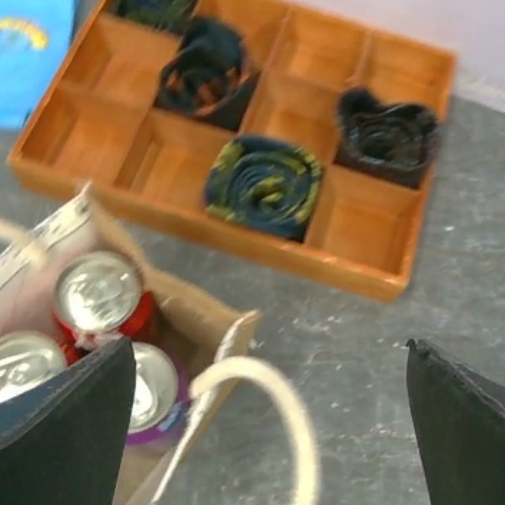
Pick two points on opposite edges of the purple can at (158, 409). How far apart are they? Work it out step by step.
Actual size: about 5.8 cm
Opposite edges: (156, 444), (163, 350)
Apparent size = sqrt((163 - 156)^2 + (444 - 350)^2) = 94 px
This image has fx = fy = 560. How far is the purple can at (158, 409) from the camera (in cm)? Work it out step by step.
Depth = focal length * actual size / apparent size = 560 * 5.8 / 94 = 34.6 cm
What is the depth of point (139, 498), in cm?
33.2
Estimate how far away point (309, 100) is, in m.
0.539
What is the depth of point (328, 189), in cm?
50.3
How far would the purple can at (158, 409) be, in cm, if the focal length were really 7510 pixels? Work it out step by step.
Depth = focal length * actual size / apparent size = 7510 * 5.8 / 94 = 463.4 cm
